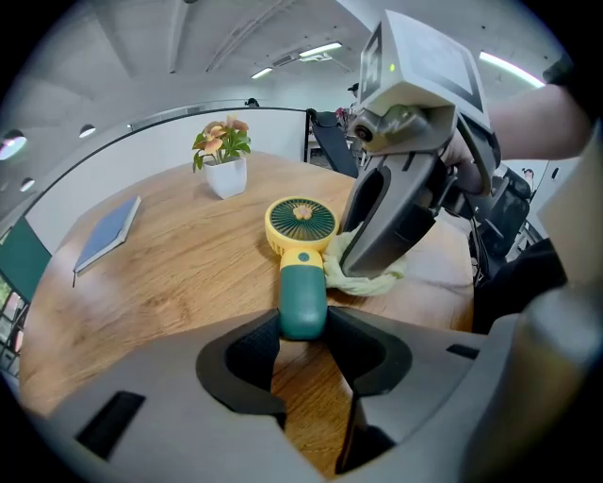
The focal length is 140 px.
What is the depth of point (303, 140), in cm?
95.1
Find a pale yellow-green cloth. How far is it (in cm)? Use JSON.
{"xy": [354, 286], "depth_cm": 10.1}
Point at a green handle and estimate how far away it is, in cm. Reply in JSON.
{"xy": [302, 299], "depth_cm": 9.6}
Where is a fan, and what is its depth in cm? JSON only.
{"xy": [300, 225], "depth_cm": 12.6}
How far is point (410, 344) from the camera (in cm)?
4.3
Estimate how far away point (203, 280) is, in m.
0.126
